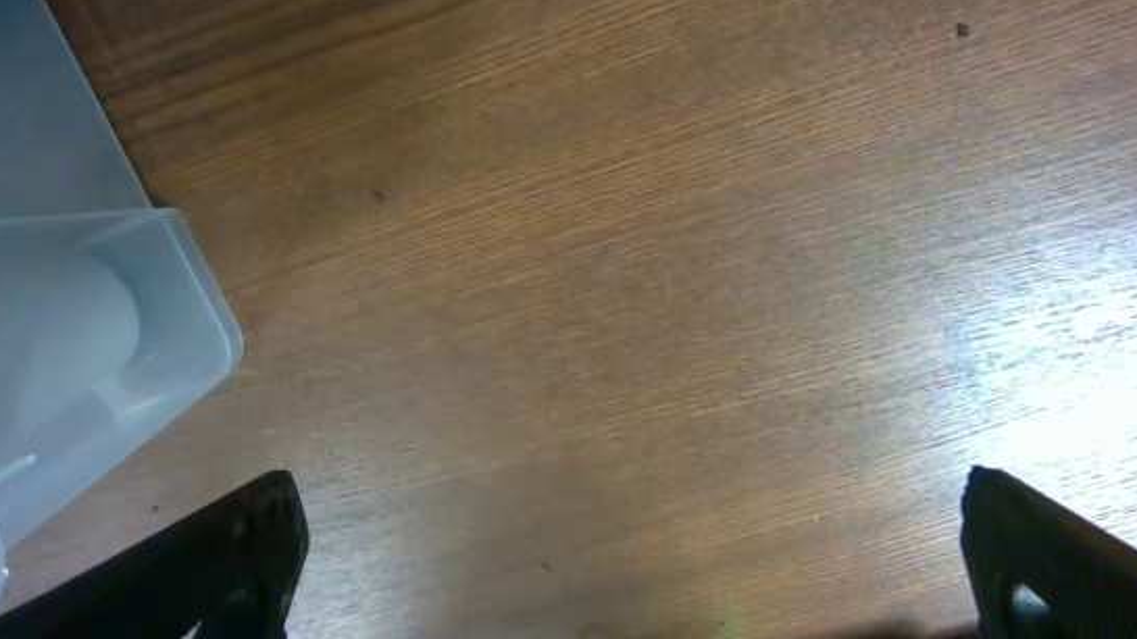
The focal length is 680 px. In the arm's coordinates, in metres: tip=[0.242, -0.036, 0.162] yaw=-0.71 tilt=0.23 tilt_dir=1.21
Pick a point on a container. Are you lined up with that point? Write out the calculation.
Container: pixel (98, 334)
Where the gripper would land: (656, 258)
Offset right in the image ≈ -0.204 m
Offset up in the image ≈ -0.025 m
Image right, in the arm's axes = (cos(yaw), sin(yaw)) = (cos(-0.71), sin(-0.71)) = (0.758, -0.652)
Image up, in the arm's axes = (-sin(yaw), cos(yaw)) = (0.652, 0.758)
Move = offset right × image right + offset up × image up = -0.204 × (0.758, -0.652) + (-0.025) × (0.652, 0.758) = (-0.171, 0.114) m
Target = tip + move = (0.242, -0.036) + (-0.171, 0.114) = (0.071, 0.078) m
Distance to move = √((-0.171)² + 0.114²) = 0.206 m
Lined up (within 0.02 m)? 0.206 ≥ 0.02, so no
